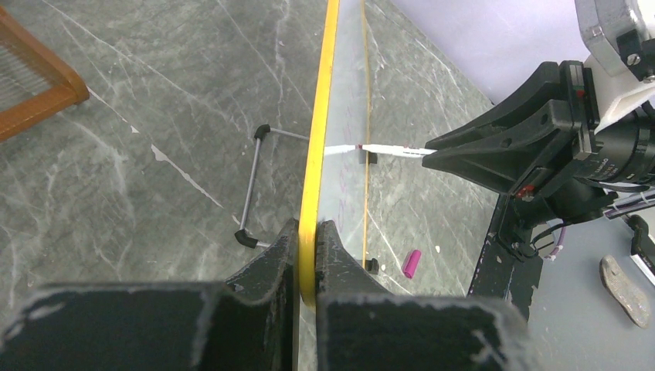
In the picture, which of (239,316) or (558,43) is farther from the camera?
(558,43)

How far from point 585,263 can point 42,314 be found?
0.828 m

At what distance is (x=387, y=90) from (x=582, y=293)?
515 millimetres

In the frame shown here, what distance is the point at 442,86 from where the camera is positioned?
668mm

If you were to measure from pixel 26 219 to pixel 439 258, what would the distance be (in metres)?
0.469

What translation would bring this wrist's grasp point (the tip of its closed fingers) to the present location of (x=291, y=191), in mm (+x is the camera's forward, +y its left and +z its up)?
(257, 36, 13)

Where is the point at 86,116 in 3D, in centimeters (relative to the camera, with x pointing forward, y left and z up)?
(33.1, 24.2, 7.2)

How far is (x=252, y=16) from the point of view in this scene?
497 mm

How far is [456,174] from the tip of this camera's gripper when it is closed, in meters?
0.204

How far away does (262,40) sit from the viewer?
0.486m

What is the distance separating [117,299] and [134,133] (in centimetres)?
36.9

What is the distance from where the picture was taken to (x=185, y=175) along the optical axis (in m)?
0.355

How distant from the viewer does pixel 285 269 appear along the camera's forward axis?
0.297 ft

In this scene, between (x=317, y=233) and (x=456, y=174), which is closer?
(x=317, y=233)

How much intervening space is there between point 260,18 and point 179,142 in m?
0.256

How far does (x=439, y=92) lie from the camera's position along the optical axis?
0.655 m

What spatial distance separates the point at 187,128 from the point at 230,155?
5.6 centimetres

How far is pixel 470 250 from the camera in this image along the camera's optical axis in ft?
1.699

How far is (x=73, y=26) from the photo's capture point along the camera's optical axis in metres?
0.362

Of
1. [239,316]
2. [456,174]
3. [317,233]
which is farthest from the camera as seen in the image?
[456,174]

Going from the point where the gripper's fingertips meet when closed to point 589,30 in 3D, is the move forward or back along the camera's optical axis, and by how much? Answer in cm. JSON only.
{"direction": "forward", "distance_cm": 3.6}

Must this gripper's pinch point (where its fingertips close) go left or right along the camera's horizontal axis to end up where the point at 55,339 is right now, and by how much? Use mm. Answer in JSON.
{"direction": "left", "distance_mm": 19}

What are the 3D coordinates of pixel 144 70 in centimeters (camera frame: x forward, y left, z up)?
(38.0, 21.0, 13.4)

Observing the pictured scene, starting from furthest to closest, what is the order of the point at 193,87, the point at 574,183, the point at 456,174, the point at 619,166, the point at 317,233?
1. the point at 574,183
2. the point at 193,87
3. the point at 456,174
4. the point at 619,166
5. the point at 317,233

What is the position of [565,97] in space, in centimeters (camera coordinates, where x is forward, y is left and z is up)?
(22.4, -16.3, 6.2)

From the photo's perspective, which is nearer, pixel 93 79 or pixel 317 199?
pixel 317 199

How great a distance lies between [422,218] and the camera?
0.497 m
